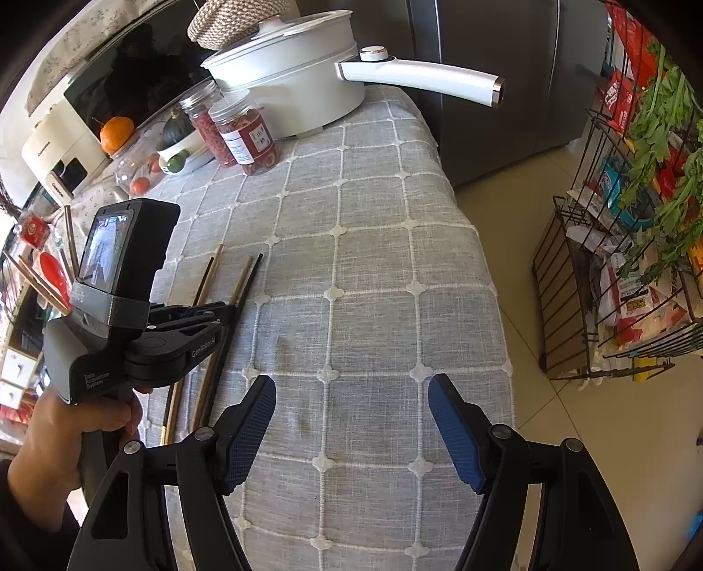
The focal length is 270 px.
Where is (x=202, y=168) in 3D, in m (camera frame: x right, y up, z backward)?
(-0.266, 0.248, -0.377)

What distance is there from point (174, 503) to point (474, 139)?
0.791 m

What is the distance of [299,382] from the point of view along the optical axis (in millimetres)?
209

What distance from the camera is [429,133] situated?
314mm

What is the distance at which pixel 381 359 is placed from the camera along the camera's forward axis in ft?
0.666

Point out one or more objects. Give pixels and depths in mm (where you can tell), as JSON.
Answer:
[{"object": "chopsticks", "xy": [246, 281], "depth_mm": 260}, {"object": "white long-handled pot", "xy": [298, 74]}, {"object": "wire rack", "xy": [615, 263]}]

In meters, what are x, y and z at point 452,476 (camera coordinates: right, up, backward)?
(0.069, -0.117, -0.154)

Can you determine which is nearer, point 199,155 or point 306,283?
point 306,283

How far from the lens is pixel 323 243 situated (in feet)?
0.844

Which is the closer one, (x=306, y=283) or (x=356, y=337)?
(x=356, y=337)

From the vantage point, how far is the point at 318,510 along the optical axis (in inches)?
6.36

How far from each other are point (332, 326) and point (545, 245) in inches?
17.71

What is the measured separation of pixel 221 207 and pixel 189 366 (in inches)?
10.41

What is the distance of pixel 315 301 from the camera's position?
23.4 cm

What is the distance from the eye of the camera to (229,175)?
348 millimetres

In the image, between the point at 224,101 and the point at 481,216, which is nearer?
the point at 224,101

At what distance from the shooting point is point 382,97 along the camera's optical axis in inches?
13.73

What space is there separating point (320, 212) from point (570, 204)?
387 millimetres
